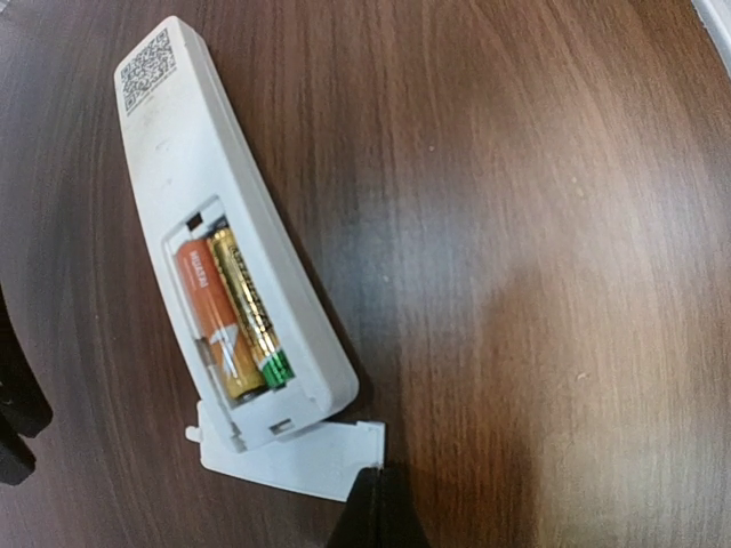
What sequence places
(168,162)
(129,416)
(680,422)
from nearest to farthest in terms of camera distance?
(680,422) → (168,162) → (129,416)

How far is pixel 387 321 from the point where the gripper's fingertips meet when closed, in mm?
44

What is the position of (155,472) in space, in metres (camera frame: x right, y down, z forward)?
(-0.084, 0.072, 0.119)

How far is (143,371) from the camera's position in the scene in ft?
0.399

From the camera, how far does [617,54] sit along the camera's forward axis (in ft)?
0.275

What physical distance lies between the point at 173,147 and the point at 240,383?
6.9cm

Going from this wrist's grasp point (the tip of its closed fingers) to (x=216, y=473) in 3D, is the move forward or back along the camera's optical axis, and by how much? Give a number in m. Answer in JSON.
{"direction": "forward", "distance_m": 0.018}

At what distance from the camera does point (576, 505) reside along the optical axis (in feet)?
0.268

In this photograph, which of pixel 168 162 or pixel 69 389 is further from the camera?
pixel 69 389

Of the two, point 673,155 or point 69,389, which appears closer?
point 673,155

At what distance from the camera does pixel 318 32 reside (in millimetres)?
110

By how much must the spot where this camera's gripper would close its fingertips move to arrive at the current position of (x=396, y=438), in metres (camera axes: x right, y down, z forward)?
(0.005, -0.013, 0.003)

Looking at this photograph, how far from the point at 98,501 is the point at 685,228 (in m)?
0.251

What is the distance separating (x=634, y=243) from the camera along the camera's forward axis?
82mm

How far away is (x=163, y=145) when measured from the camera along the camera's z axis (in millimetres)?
97

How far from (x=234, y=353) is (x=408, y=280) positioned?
47mm

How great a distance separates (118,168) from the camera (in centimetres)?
13.3

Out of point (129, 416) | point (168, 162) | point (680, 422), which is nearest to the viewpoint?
point (680, 422)

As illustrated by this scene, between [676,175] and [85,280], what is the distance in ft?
0.713

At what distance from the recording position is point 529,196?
0.295ft

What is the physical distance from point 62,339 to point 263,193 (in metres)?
0.134

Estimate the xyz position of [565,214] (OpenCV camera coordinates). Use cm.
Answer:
(4.8, -1.8, 8.7)

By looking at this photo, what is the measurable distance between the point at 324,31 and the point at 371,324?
0.097 m

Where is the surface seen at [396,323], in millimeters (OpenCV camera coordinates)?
(6, 10, 97)

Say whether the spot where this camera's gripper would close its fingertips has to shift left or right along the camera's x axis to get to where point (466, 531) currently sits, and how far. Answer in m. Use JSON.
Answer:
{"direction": "right", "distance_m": 0.024}

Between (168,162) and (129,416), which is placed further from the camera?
(129,416)

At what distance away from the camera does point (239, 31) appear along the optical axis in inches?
4.71
